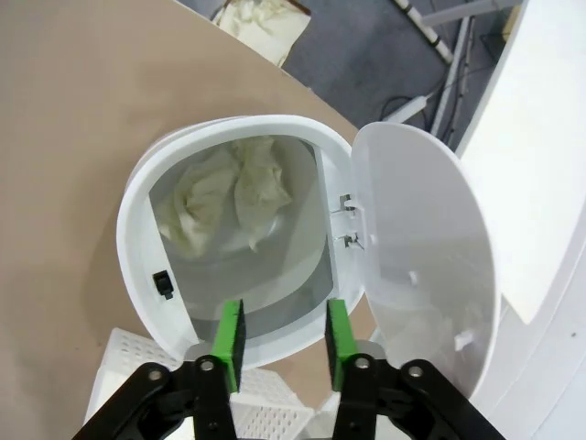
- pixel of the crumpled paper: [260, 188]
- the round white bin at [138, 230]-to-point at [561, 76] depth gap (mm): 346
- the point at [180, 200] camera range (mm): 262
- camera range to the point at [207, 132] (mm): 131
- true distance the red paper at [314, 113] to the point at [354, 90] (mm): Not in this picture
